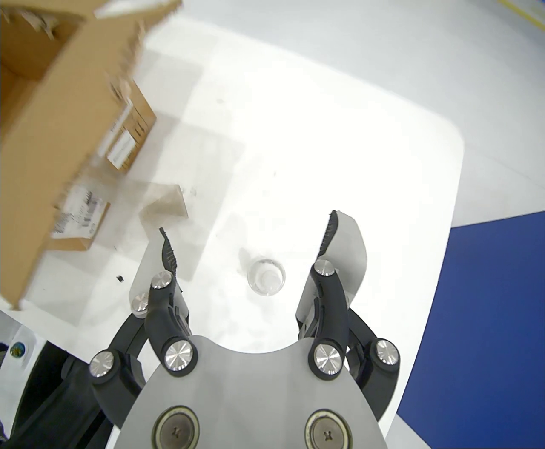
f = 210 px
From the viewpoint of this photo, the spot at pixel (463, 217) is 1058 mm away.
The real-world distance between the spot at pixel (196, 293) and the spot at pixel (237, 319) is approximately 68 mm.
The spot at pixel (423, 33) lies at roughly 1264 mm from the camera.
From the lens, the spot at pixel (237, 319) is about 283 mm away.
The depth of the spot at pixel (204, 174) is 316 mm.
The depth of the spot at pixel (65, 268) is 280 mm.
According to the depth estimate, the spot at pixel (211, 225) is 304 mm from the camera.
